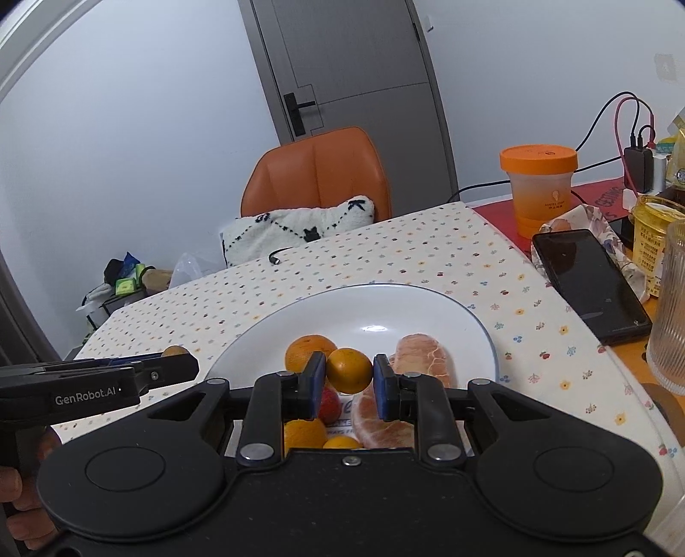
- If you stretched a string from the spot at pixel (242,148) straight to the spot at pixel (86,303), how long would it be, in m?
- 1.44 m
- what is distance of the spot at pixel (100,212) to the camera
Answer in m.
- 1.52 m
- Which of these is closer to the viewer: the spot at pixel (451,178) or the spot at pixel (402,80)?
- the spot at pixel (402,80)
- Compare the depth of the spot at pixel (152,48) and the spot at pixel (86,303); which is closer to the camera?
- the spot at pixel (152,48)
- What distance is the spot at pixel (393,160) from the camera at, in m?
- 1.64 m
